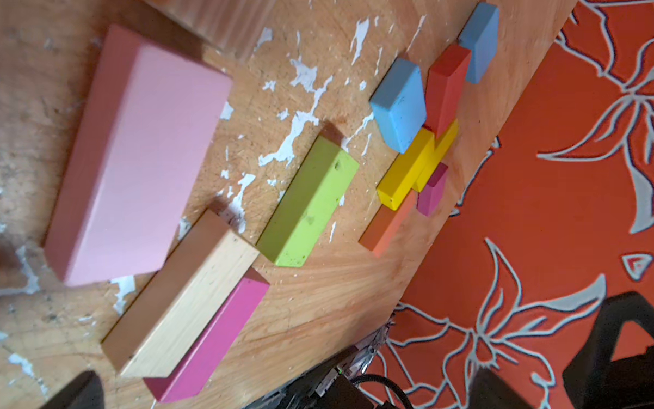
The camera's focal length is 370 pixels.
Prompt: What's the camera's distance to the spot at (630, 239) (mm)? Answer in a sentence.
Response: The spot at (630, 239) is at a depth of 622 millimetres.

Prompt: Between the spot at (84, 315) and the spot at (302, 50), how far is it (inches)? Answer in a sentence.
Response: Going straight from the spot at (302, 50) to the spot at (84, 315) covers 4.5 inches.

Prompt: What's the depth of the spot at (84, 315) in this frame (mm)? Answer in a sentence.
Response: Along the camera's viewing axis, the spot at (84, 315) is 111 millimetres out.

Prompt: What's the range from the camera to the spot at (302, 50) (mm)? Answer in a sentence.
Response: Along the camera's viewing axis, the spot at (302, 50) is 134 millimetres out.

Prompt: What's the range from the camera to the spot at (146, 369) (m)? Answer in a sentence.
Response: Relative to the camera, the spot at (146, 369) sits at a depth of 0.129 metres.

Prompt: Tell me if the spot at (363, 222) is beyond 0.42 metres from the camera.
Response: No

